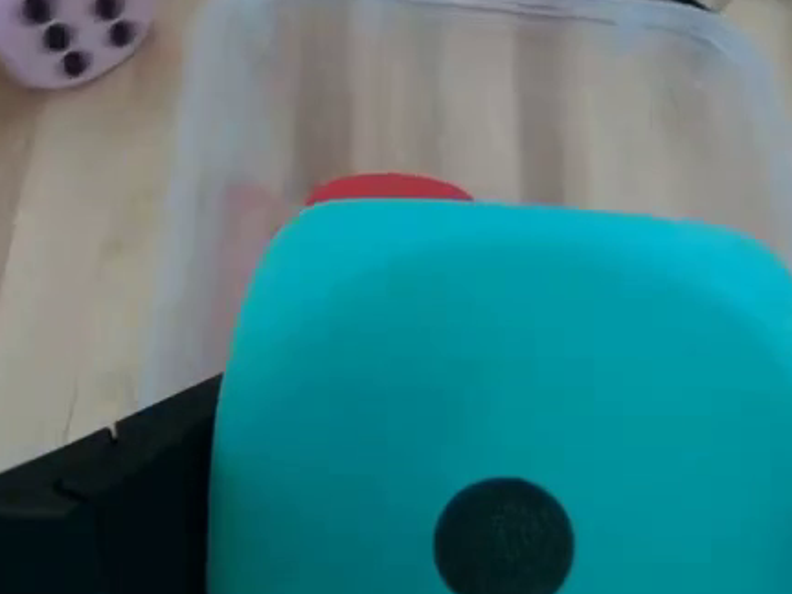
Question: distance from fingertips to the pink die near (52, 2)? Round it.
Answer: Looks like 29 cm.

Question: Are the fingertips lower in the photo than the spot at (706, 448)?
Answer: No.

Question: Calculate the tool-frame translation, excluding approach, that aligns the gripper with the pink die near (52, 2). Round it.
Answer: You'd move 19 cm left and 8 cm up.

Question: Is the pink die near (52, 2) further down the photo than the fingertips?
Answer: No.

